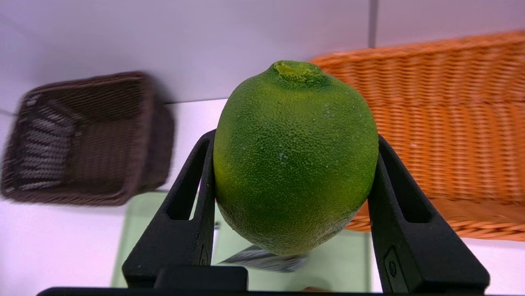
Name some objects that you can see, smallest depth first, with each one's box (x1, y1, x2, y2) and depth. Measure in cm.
light green cutting board: [112, 192, 370, 292]; 32.5 cm
brown object: [312, 31, 525, 241]; 32.9 cm
brown object: [1, 72, 174, 206]; 51.9 cm

